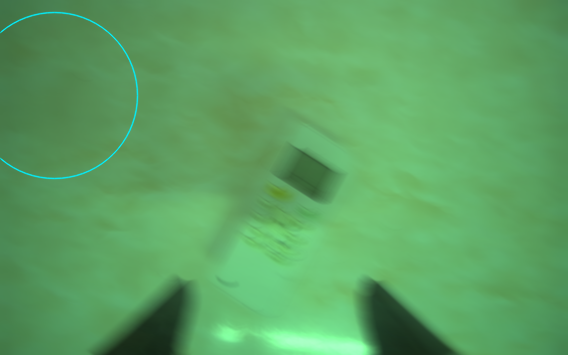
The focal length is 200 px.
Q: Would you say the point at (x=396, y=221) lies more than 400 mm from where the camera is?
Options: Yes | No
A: No
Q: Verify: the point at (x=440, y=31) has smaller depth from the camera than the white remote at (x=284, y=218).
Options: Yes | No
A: No
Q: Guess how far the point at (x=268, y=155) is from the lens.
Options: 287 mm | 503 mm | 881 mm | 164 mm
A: 164 mm
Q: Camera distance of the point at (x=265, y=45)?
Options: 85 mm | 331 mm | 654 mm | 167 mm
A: 167 mm
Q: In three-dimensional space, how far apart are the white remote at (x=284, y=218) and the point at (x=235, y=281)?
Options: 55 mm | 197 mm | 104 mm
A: 55 mm
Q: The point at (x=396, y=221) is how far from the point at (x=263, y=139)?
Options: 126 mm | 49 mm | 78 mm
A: 126 mm
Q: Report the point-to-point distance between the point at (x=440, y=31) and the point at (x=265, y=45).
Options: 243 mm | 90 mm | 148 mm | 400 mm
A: 148 mm
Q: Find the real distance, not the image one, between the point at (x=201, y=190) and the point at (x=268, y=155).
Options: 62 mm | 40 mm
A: 62 mm
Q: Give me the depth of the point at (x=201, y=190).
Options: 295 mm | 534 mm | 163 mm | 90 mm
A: 163 mm
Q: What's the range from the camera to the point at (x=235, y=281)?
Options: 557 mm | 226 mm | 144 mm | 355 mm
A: 144 mm
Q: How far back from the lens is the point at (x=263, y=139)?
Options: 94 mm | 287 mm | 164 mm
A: 164 mm
